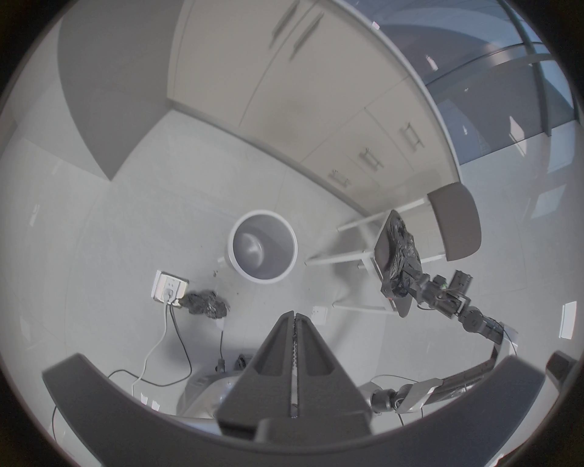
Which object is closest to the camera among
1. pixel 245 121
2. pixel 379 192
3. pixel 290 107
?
pixel 290 107

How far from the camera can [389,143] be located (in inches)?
22.76

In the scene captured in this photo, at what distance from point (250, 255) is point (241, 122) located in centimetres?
63.7

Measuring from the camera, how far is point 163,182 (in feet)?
1.785

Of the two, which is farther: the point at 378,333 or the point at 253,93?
the point at 378,333

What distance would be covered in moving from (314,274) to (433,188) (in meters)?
0.883

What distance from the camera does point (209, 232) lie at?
61.9 centimetres

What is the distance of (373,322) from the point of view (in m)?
1.089

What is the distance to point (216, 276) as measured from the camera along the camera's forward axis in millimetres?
594

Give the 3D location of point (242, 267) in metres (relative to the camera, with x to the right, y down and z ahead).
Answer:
(-0.207, 0.141, 0.653)

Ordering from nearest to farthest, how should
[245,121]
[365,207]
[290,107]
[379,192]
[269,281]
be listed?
[269,281] → [290,107] → [245,121] → [379,192] → [365,207]

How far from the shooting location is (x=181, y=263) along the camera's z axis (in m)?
0.529

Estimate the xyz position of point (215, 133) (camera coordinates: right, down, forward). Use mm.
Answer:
(-410, -549, 714)

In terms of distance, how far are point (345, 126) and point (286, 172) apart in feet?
1.457

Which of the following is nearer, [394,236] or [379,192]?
[394,236]

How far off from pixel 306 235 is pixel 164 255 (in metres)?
0.700

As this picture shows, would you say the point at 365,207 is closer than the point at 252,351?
No

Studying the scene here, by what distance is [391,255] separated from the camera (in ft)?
1.560

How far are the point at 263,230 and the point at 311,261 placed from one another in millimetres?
316

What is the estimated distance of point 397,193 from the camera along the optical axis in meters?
0.856

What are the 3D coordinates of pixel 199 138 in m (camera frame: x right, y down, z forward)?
(-0.471, -0.494, 0.663)

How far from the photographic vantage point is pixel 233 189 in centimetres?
71.8

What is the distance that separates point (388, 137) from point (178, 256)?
3.286ft
